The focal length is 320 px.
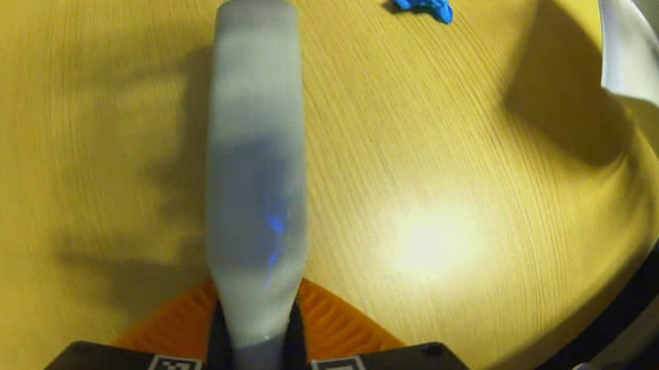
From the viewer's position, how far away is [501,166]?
18.3 cm

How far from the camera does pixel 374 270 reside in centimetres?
16.1

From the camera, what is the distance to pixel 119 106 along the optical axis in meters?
0.14

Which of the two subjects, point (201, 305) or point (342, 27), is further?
point (342, 27)

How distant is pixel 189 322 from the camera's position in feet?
0.33

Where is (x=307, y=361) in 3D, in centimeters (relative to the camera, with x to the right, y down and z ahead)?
(-0.3, 6.6, 8.9)

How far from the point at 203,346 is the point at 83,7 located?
26.0 centimetres

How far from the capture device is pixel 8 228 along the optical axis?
122 millimetres

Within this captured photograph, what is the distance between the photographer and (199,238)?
0.15 m

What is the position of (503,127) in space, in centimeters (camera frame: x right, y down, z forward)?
(11.9, -3.7, 18.5)

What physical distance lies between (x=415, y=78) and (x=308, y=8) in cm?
8.5

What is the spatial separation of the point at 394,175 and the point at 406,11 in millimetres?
130

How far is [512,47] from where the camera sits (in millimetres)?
197

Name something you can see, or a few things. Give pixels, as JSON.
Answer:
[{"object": "broom", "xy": [254, 144]}]

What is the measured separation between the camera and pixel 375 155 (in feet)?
0.55

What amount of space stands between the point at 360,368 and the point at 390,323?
0.09m

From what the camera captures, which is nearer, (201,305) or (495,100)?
(201,305)
